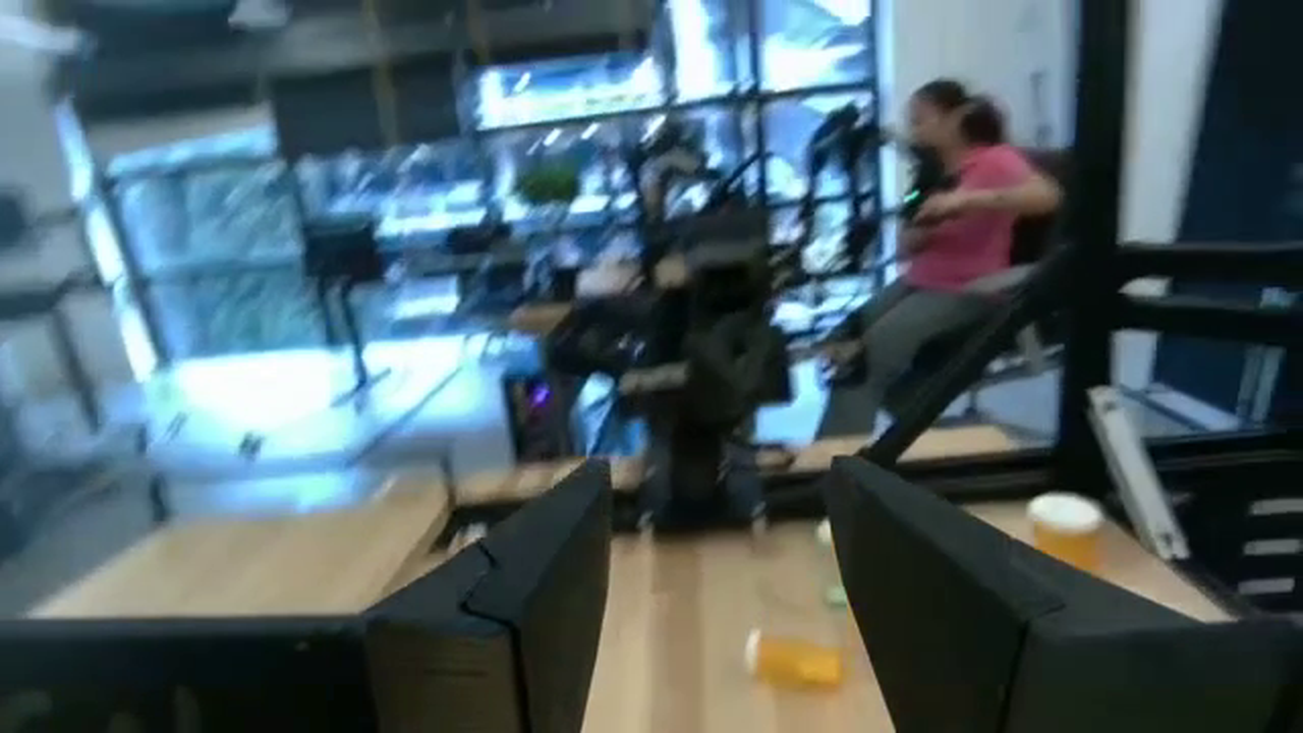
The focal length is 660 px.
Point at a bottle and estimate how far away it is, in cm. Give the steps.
Pixel: (788, 662)
Opposite edges: (746, 652), (843, 675)
Size in the image = √((843 - 746)² + (675 - 652)²) = 100 px
Physical size ≈ 6.5 cm
Distance = focal length · physical size / size in the image = 660 · 6.5 / 100 = 42.9 cm
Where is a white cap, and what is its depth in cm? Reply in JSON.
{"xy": [1065, 512], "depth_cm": 48.2}
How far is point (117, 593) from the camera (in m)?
0.356
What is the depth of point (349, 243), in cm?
373.3
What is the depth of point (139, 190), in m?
3.628
